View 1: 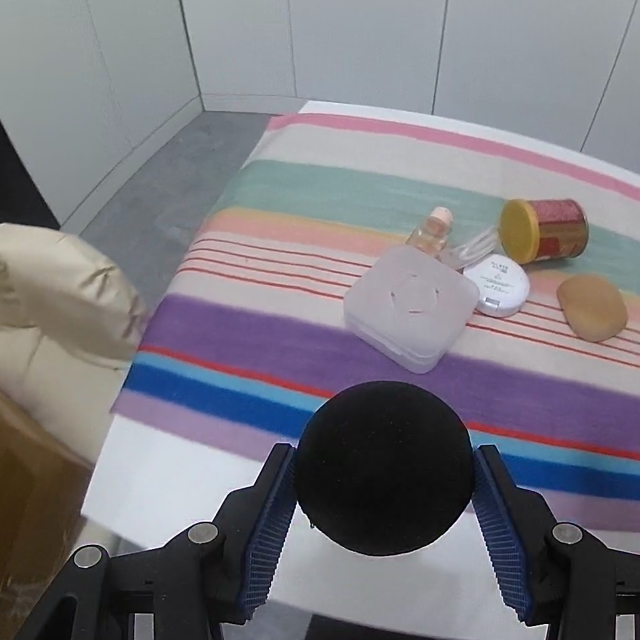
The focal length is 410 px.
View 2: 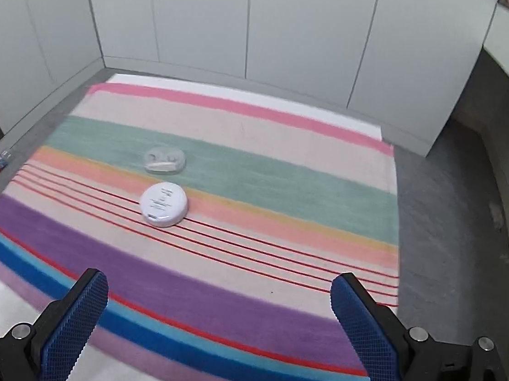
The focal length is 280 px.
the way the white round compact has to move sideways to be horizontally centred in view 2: right.
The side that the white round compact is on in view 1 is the right.
